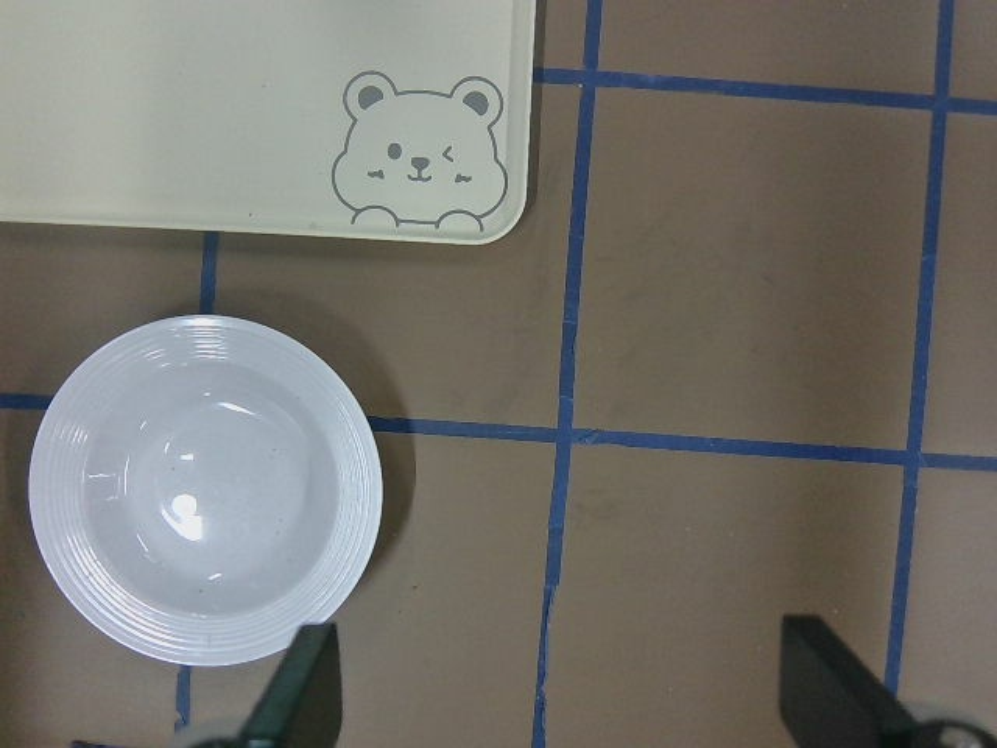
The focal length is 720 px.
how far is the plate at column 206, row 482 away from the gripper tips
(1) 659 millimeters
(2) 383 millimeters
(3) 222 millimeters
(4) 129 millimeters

2

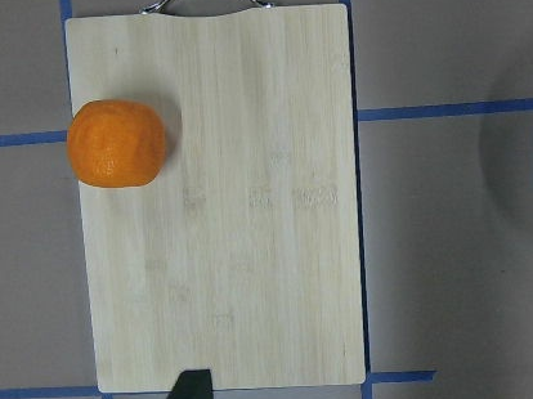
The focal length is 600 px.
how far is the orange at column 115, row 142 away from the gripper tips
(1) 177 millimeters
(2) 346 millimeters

2

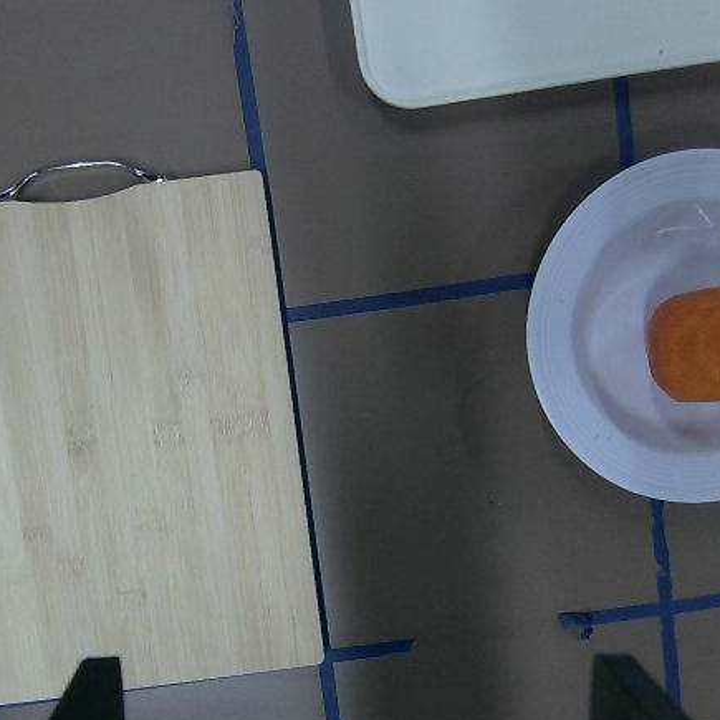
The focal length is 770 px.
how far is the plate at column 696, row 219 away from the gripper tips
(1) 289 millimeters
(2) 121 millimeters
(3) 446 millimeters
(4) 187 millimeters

3

